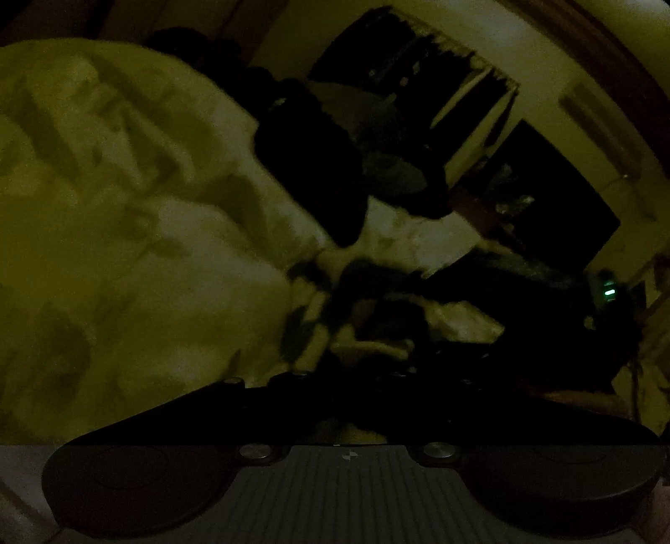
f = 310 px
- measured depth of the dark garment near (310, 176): 38.9 cm
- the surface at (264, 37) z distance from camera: 202.9 cm
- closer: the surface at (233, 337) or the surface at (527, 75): the surface at (233, 337)
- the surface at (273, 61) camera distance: 208.7 cm
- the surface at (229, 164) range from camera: 23.0 cm
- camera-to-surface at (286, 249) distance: 28.4 cm
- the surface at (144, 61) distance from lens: 21.7 cm
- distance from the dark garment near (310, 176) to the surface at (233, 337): 29.0 cm
